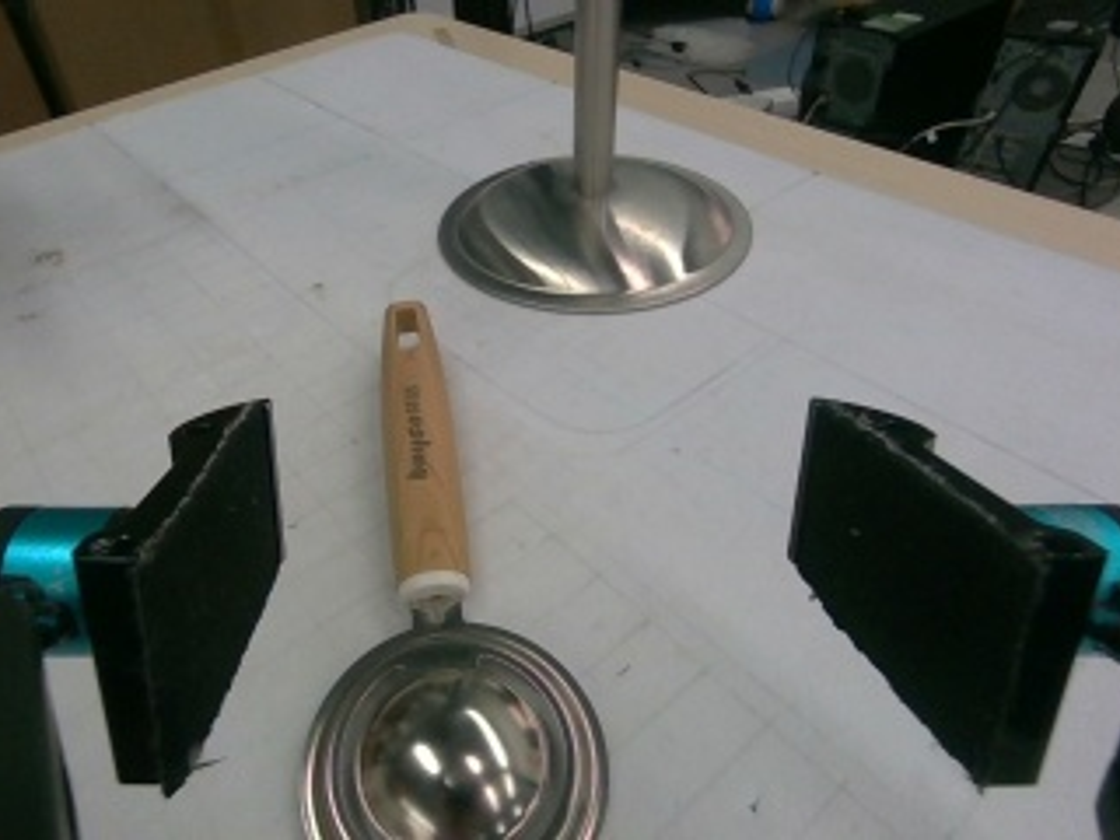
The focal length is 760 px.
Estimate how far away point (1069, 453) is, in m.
0.237
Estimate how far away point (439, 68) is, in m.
0.558
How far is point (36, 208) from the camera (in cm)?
43.8
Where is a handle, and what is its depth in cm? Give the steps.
Position in the image: (425, 491)
Edge pixels: (386, 457), (455, 449)
Size in the image = √((455 - 386)² + (457 - 449)²) = 69 px
Physical size ≈ 2.1 cm
Distance = focal length · physical size / size in the image = 760 · 2.1 / 69 = 23.1 cm
